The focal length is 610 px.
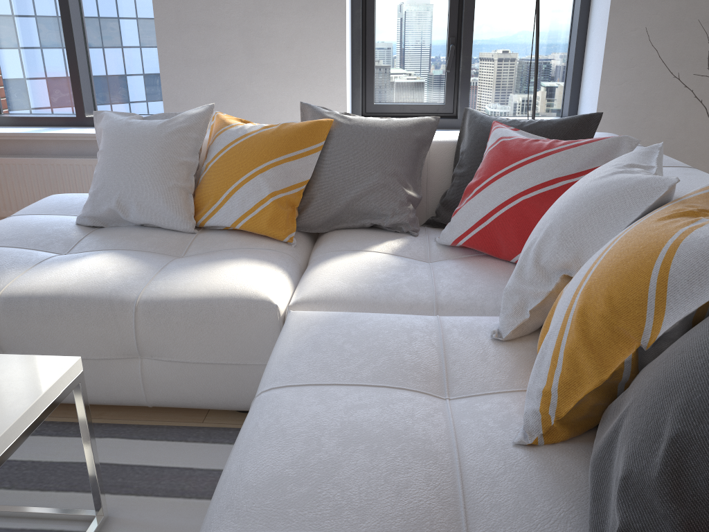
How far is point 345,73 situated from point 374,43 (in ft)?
1.52

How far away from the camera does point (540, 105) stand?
364 centimetres

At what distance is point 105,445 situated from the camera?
174cm

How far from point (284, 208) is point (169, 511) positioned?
106cm

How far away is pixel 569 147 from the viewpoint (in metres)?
1.86

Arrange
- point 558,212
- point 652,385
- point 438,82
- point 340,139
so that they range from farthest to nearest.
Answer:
point 438,82, point 340,139, point 558,212, point 652,385

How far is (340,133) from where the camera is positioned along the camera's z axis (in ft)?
7.39

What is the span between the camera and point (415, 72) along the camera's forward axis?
3627 millimetres

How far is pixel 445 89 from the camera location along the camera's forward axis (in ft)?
11.8

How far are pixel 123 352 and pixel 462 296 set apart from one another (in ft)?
3.19

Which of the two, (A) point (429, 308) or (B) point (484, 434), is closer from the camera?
(B) point (484, 434)

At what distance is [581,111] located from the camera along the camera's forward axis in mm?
3441

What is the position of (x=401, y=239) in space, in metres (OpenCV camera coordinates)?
(0.16, -0.09, 2.15)

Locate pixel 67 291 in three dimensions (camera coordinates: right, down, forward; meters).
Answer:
(-0.82, 0.07, 1.76)

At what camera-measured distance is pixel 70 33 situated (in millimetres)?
3569

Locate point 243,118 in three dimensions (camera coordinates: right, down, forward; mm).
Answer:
(-602, -801, 3327)

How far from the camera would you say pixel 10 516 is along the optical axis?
1473 mm

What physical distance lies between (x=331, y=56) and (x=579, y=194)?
2126 mm

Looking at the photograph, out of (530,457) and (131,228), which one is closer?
(530,457)

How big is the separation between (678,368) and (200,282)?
1320 millimetres

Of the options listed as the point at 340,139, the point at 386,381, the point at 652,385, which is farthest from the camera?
the point at 340,139

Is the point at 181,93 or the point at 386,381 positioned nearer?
the point at 386,381

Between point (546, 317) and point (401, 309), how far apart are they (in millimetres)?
482
